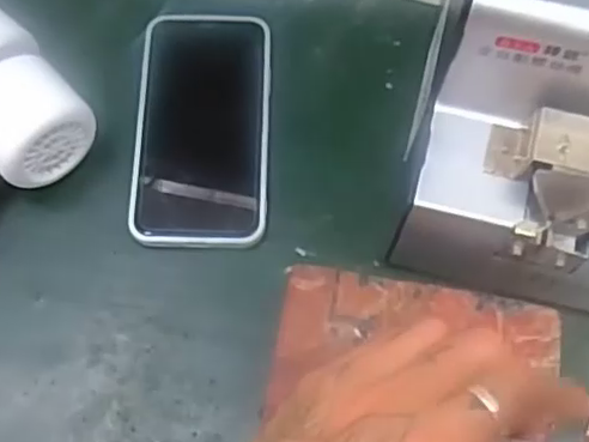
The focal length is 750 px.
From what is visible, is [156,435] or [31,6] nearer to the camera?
[156,435]

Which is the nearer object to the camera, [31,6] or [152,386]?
[152,386]

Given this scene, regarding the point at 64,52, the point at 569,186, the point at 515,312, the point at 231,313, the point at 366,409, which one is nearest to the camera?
the point at 366,409

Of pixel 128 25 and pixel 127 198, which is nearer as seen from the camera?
pixel 127 198

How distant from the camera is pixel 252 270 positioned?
40.1 centimetres

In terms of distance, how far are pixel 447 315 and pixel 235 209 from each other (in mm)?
129

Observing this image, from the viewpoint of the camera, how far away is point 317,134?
1.447 feet

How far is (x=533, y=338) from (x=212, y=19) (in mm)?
261

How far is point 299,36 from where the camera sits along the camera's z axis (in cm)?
46.1

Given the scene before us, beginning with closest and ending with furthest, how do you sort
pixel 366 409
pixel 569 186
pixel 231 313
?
pixel 366 409
pixel 569 186
pixel 231 313

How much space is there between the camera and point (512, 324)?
354 millimetres

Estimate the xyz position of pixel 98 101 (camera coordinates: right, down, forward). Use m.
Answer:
(-0.112, -0.067, 0.427)

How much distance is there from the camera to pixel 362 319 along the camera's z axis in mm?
353

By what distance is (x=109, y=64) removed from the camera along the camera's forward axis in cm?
43.8

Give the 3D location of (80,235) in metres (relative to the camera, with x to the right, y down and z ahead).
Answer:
(-0.117, 0.008, 0.403)

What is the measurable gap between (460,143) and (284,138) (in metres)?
0.124

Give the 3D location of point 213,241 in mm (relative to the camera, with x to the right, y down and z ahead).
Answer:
(-44, 12, 404)

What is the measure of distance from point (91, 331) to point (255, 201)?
111 millimetres

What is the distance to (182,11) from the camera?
463 millimetres

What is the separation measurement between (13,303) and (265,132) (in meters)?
0.166

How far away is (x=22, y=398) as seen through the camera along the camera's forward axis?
370mm

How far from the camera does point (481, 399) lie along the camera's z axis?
0.852ft

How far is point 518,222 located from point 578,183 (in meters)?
0.029
